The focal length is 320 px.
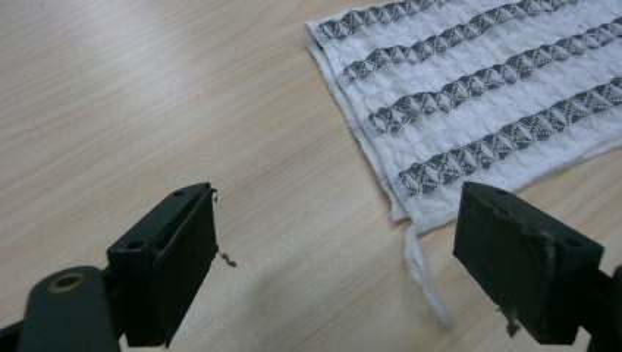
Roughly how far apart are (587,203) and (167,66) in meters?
0.224

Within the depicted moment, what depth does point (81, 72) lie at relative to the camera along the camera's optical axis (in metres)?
0.199

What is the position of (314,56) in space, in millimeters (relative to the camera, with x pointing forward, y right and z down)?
(186, 2, -70)

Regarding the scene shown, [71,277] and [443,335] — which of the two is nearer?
[71,277]

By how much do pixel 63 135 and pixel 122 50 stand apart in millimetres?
70

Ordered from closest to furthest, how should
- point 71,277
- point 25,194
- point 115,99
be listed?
point 71,277, point 25,194, point 115,99

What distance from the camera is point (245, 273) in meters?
0.126

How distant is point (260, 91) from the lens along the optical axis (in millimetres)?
176

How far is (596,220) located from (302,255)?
0.116 meters

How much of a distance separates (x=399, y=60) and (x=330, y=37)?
4.4 centimetres

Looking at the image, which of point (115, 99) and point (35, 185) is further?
point (115, 99)

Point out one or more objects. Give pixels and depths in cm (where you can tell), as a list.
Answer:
- loose thread (423, 272)
- cloth (470, 94): 16.1 cm

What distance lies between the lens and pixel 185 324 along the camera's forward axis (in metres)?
0.119

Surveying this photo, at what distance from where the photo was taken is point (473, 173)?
5.47 inches

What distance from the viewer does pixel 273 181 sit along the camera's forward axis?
0.481 ft

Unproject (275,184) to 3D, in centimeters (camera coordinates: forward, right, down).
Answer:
(14.6, -1.6, 0.4)

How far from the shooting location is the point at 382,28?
18.5cm

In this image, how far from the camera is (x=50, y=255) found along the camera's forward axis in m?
0.138
